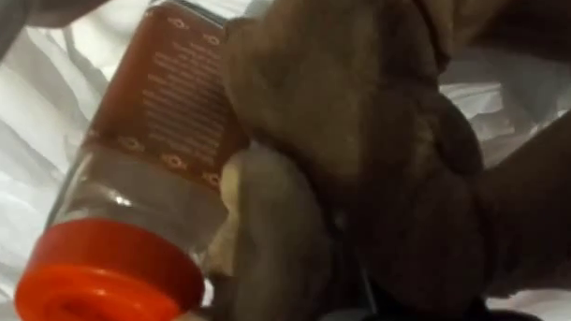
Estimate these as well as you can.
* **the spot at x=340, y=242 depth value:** 15 centimetres
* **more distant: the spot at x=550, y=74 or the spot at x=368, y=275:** the spot at x=550, y=74
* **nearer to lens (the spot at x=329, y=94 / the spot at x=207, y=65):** the spot at x=329, y=94
